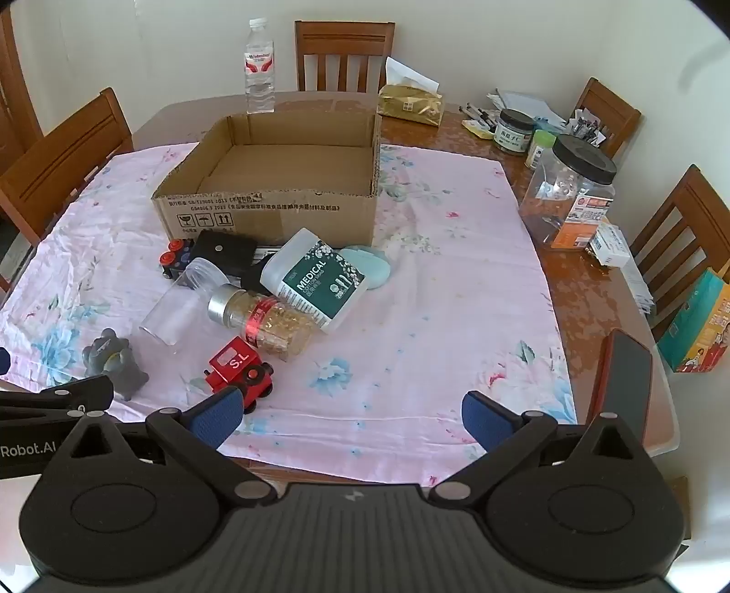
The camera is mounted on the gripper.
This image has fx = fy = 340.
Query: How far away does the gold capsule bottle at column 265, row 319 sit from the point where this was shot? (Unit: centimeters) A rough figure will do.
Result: 27 cm from the camera.
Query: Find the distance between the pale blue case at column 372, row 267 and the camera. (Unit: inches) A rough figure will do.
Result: The pale blue case at column 372, row 267 sits about 13 in away.
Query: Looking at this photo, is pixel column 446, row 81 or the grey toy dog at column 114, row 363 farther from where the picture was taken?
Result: Pixel column 446, row 81, I'd say.
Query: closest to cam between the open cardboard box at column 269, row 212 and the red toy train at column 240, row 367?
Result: That would be the red toy train.
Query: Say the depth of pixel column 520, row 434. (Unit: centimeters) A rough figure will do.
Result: Approximately 7 cm.
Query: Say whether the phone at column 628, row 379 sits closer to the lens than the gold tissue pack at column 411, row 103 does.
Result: Yes
